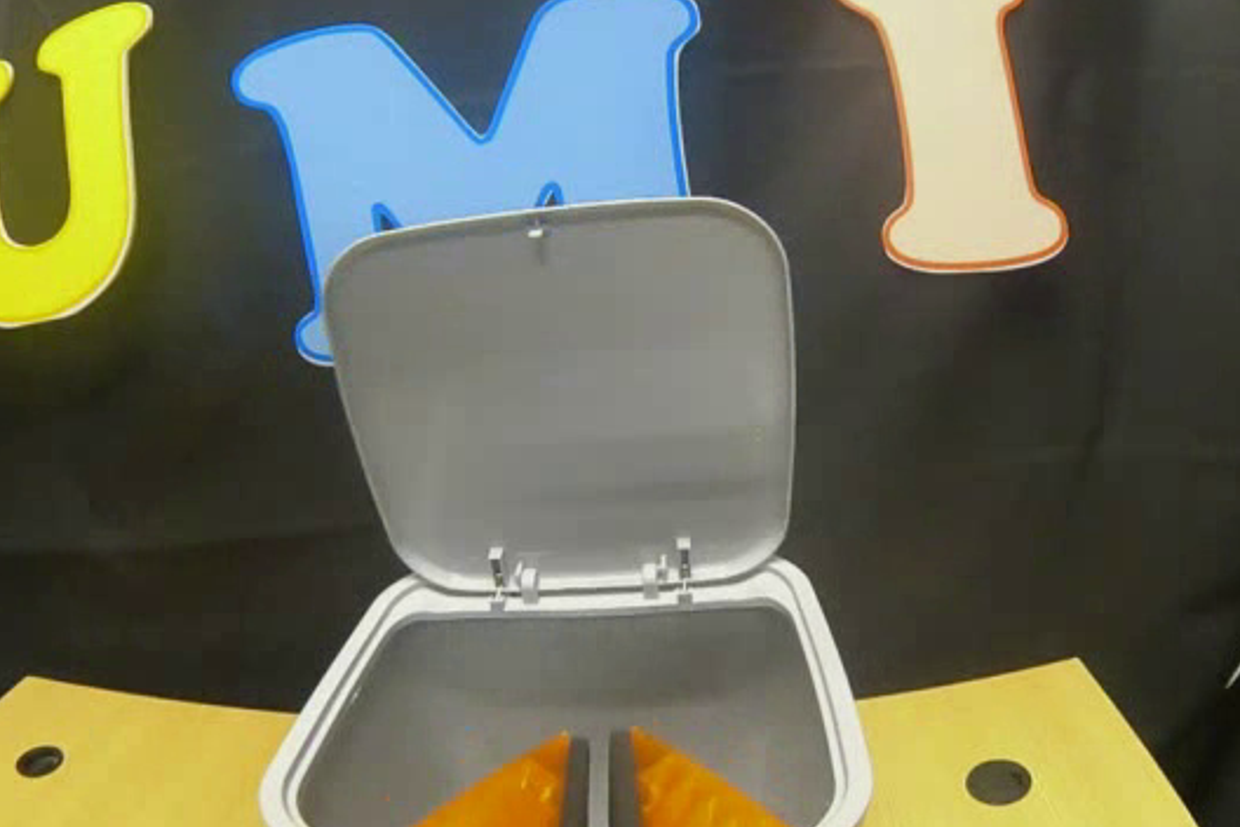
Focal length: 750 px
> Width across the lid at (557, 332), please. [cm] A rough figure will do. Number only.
19
